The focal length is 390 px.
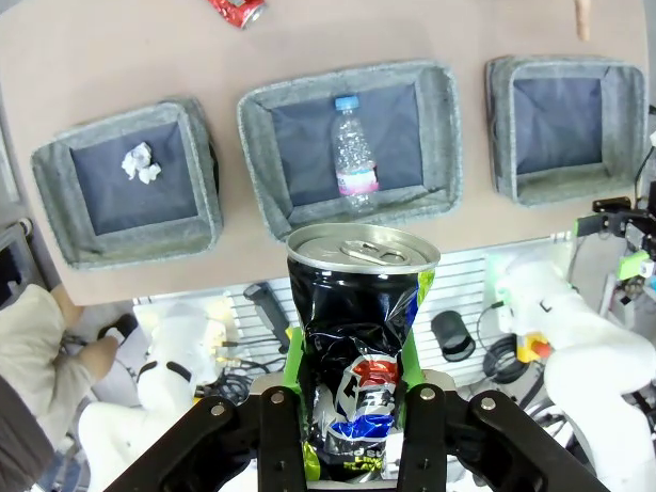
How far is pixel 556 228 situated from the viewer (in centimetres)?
64.3

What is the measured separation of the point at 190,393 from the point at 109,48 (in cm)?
62.7

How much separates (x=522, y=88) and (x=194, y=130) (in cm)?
49.5

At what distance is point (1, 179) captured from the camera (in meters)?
1.35

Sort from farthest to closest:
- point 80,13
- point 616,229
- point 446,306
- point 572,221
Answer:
point 446,306 > point 572,221 > point 80,13 > point 616,229

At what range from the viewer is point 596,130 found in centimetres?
55.3

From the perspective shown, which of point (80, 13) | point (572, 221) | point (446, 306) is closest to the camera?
point (80, 13)

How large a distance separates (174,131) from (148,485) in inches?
21.60

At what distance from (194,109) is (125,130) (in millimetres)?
131

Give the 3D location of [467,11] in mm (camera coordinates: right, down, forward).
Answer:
(208, -353, 479)

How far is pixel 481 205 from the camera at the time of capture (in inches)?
24.30

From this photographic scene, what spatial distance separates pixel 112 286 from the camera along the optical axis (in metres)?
0.65

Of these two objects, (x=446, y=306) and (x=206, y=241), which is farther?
(x=446, y=306)

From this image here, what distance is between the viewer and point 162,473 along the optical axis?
7.9 cm

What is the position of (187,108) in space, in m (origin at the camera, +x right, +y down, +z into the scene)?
(-0.188, -0.184, 0.472)

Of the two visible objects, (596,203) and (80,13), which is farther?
(80,13)

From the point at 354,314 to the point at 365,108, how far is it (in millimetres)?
467

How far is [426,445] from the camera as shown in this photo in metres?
0.09

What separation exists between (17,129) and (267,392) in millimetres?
714

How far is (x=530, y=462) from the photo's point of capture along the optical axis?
77mm

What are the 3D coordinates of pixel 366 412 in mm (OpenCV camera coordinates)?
(13, 57, 124)

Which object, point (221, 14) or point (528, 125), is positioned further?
point (528, 125)

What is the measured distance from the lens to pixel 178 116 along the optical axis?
524 millimetres
